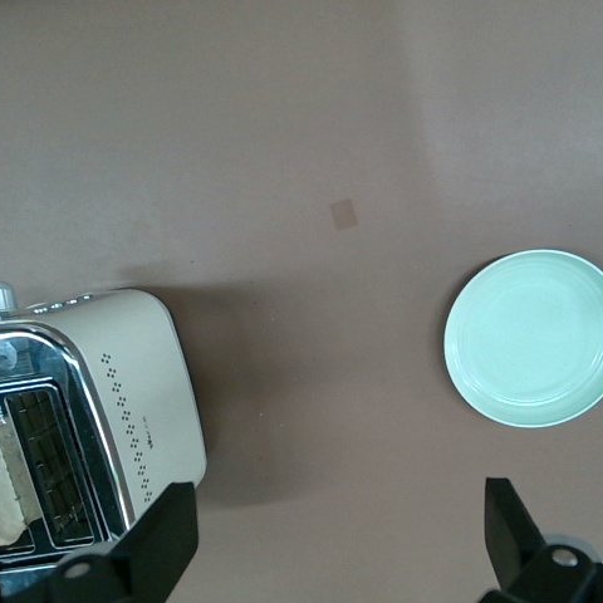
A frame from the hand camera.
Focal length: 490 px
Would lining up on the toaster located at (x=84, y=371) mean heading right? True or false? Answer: False.
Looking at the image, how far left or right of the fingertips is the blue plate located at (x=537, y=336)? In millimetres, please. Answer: 190 millimetres to the right.
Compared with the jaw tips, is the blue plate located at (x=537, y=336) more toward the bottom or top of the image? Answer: Top.
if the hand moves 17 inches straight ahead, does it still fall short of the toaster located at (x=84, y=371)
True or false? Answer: False.
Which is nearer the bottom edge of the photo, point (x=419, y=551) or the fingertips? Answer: Point (x=419, y=551).
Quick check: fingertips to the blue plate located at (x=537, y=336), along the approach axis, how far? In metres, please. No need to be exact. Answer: About 0.38 metres.
